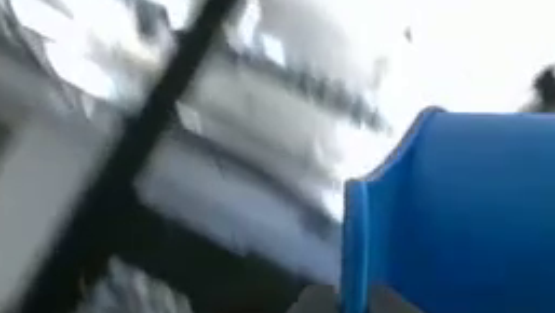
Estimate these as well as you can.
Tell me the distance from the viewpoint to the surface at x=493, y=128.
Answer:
approx. 0.14 m
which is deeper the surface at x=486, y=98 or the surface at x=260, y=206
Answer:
the surface at x=260, y=206
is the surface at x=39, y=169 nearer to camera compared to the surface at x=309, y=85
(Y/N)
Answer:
N
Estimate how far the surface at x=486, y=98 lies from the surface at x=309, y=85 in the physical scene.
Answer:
approx. 1.08 m
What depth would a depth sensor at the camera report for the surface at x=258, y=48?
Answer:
approx. 4.30 m
